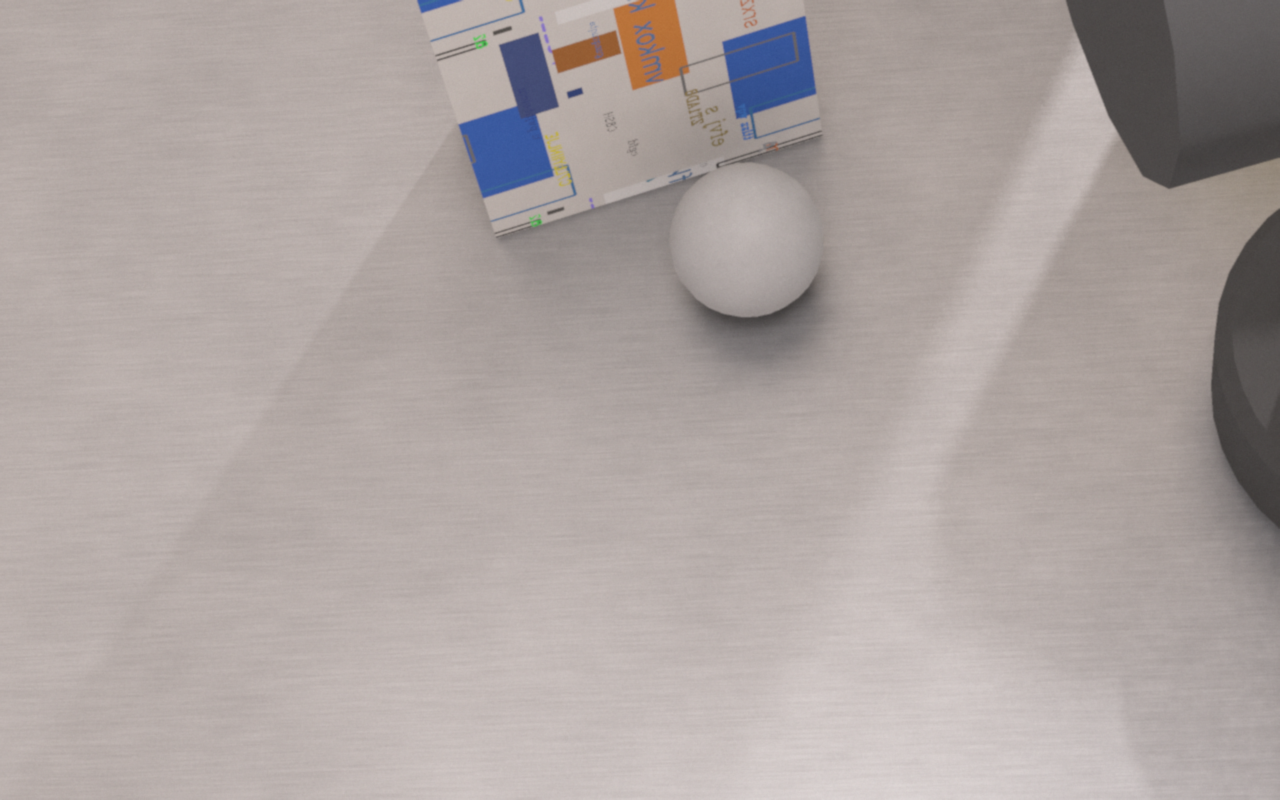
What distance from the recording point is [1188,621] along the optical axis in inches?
30.59

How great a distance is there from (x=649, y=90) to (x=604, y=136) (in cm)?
2.0

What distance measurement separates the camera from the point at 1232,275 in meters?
0.782

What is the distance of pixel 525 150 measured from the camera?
2.681 ft

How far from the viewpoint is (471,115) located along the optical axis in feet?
2.614

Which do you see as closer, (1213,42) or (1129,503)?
(1213,42)

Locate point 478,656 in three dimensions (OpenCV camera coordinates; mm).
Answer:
(-41, 64, 797)

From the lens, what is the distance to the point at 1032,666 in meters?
0.777

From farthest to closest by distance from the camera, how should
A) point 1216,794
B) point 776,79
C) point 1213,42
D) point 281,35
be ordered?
point 281,35 > point 776,79 > point 1216,794 > point 1213,42

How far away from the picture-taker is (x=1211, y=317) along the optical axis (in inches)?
32.03

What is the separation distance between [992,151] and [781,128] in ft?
0.186

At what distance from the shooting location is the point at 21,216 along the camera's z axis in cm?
87.3

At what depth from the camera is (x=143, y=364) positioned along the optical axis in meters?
0.847

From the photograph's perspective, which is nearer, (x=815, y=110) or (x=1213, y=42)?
(x=1213, y=42)

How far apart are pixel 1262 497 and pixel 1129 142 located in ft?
1.072

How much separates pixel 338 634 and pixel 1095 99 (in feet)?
0.808

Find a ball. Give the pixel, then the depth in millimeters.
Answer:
(746, 239), 798 millimeters

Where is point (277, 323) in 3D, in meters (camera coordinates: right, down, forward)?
(-0.097, -0.020, 0.848)
